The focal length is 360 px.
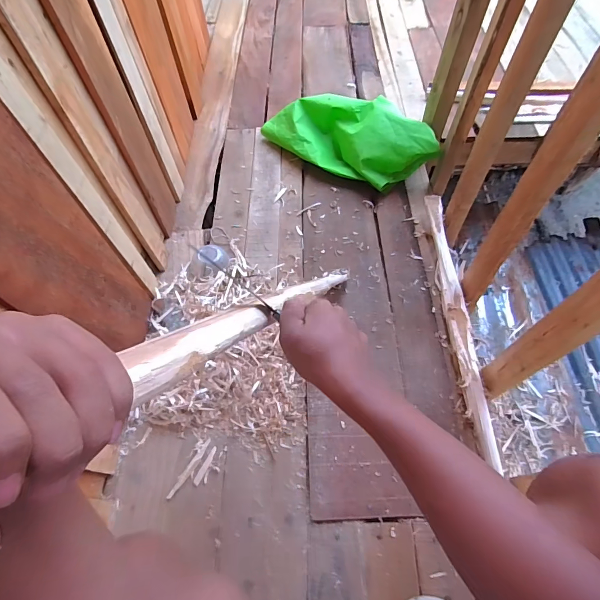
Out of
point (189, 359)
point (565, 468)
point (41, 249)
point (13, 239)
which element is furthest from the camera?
point (41, 249)

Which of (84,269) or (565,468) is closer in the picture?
(565,468)

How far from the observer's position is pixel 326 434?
2.229 ft

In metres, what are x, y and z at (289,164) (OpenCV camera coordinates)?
(-0.033, -0.403, 1.073)

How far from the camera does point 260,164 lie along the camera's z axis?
1.09 m

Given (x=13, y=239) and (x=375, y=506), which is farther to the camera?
(x=375, y=506)

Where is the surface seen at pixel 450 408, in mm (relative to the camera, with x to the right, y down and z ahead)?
(296, 214, 712)

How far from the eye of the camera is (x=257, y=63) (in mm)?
1379

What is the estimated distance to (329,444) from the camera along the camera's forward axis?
672 mm

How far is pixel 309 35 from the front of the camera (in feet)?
4.88

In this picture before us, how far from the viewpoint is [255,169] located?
1076 millimetres

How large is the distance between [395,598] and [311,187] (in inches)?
36.18

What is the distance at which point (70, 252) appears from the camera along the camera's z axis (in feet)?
1.82

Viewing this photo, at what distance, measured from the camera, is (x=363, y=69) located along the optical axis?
1353 mm

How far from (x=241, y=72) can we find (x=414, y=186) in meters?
0.82

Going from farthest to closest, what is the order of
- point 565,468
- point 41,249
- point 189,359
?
point 41,249, point 565,468, point 189,359

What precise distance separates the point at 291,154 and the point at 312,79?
0.44 m

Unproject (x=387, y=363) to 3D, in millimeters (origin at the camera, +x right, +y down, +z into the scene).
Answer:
(184, 134, 760)

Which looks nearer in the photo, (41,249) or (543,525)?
(543,525)

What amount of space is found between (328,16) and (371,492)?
1820 mm

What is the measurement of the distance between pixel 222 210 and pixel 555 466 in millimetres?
896

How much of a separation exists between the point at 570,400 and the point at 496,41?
3.440ft

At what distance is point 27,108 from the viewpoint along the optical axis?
475 millimetres
